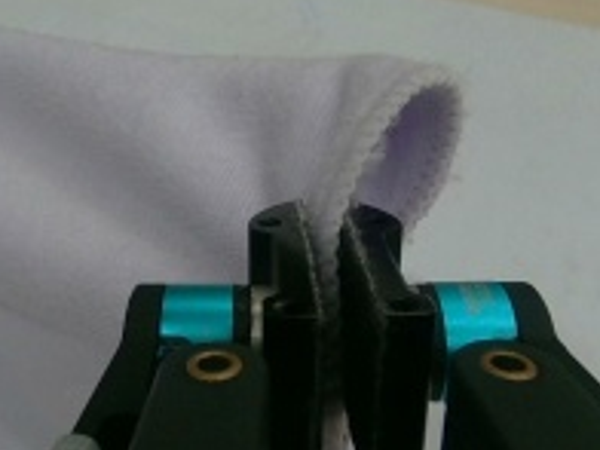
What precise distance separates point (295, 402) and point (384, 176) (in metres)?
0.090

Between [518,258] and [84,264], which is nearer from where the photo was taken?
[84,264]

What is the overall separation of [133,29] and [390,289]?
11.06 inches

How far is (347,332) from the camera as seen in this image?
91mm

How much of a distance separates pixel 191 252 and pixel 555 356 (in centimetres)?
9.6

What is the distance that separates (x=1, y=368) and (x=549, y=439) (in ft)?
0.609

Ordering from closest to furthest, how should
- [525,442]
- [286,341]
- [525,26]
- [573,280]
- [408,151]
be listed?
1. [525,442]
2. [286,341]
3. [408,151]
4. [573,280]
5. [525,26]

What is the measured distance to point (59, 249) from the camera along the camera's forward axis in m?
0.163

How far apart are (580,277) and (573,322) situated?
1.8 cm

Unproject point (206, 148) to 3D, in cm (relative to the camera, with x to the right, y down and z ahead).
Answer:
(-2.3, -1.8, 15.9)

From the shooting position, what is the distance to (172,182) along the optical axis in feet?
0.521

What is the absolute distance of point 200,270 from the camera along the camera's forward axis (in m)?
0.155

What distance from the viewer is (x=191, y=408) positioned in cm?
6.3

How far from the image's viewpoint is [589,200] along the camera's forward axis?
0.242m

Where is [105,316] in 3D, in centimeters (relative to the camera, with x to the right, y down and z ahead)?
(-4.8, 2.3, 16.1)

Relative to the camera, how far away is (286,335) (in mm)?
81

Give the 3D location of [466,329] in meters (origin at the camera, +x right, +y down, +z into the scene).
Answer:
(0.020, 0.012, 0.081)

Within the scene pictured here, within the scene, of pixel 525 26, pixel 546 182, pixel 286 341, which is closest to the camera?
pixel 286 341

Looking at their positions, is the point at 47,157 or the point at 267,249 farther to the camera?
the point at 47,157

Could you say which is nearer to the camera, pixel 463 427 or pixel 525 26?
pixel 463 427

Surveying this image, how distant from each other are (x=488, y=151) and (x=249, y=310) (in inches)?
7.73

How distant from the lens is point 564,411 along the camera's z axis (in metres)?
0.064

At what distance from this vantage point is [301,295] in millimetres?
85
